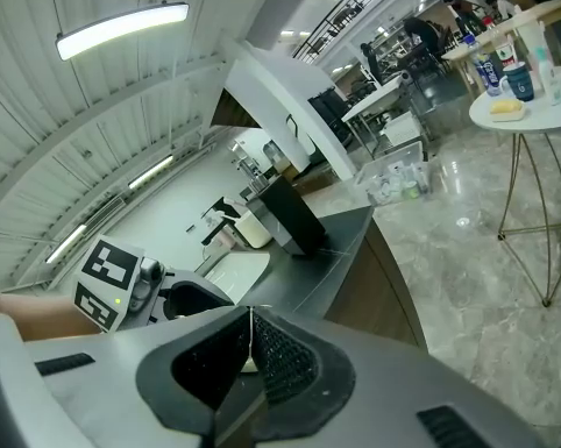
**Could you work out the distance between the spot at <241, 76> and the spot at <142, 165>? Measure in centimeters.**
276.0

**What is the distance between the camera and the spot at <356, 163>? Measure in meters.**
2.519

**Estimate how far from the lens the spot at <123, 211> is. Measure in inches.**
122.6

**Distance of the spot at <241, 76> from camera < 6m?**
yes

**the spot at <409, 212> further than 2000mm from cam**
no

